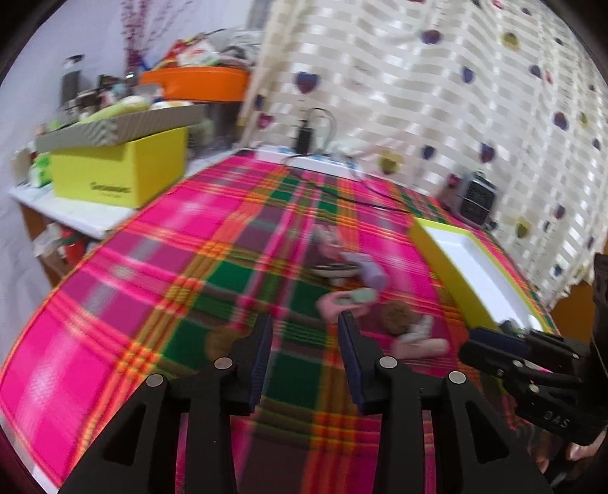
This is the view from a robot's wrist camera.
pixel x=311, y=271-to-pixel x=290, y=156 depth gap: 261 mm
pixel x=291, y=168 range from camera: 494 mm
pixel x=292, y=187 minus pixel x=205, y=208 depth: 111 mm
pixel x=197, y=266 distance to camera: 206 mm
pixel x=388, y=84 depth from viewpoint: 442 mm
true distance pixel x=311, y=271 to pixel x=388, y=84: 536 mm
Euclidean distance pixel x=205, y=208 to pixel x=291, y=168: 266 mm
distance pixel x=290, y=156 to pixel x=292, y=187: 145 mm
